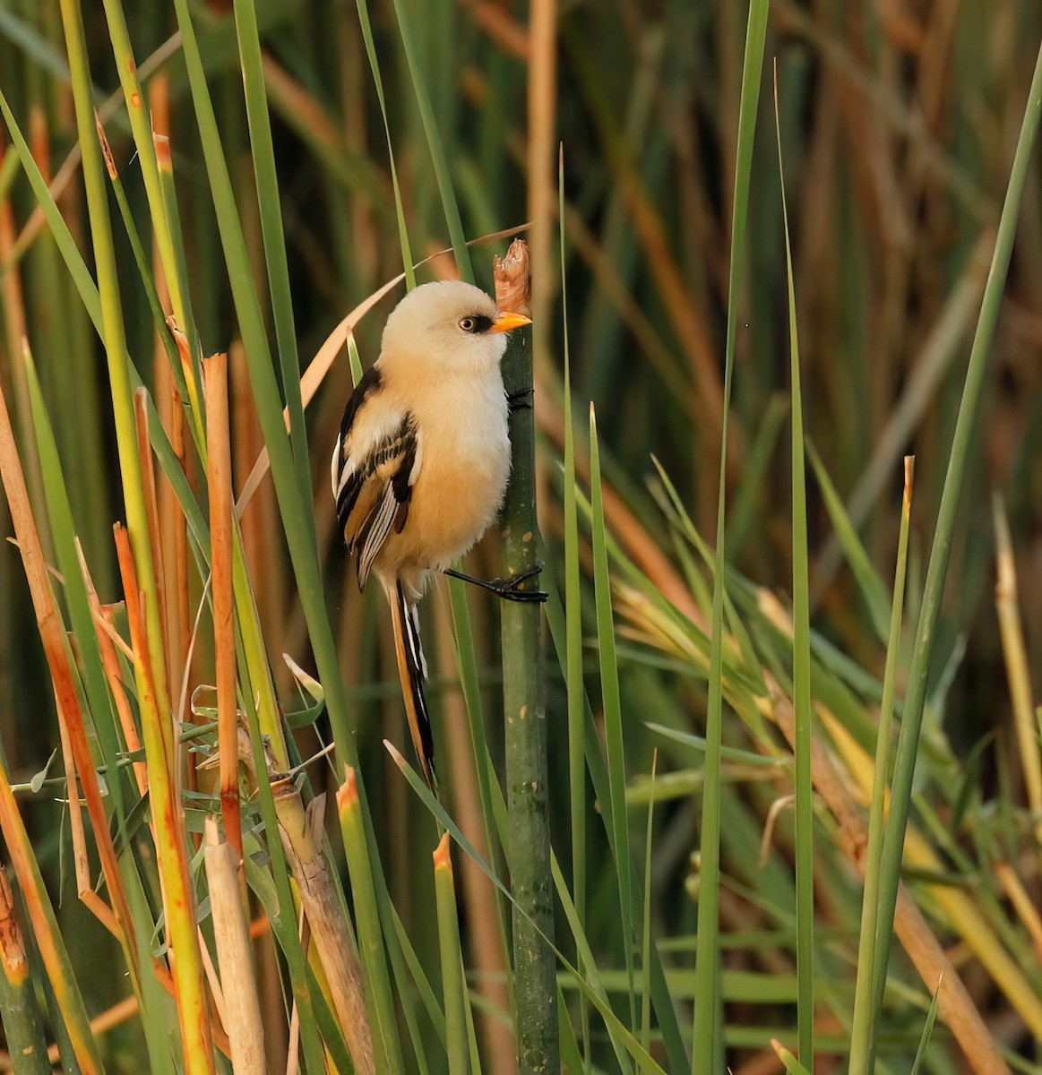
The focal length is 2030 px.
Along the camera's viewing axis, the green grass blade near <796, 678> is 494 millimetres out.
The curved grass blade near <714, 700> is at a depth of 496 millimetres.
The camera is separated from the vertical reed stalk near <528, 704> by 529 millimetres.
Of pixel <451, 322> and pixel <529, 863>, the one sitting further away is pixel <451, 322>.
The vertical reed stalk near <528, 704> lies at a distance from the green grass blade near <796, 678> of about 74 millimetres.
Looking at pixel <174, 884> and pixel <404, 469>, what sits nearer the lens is pixel <174, 884>.
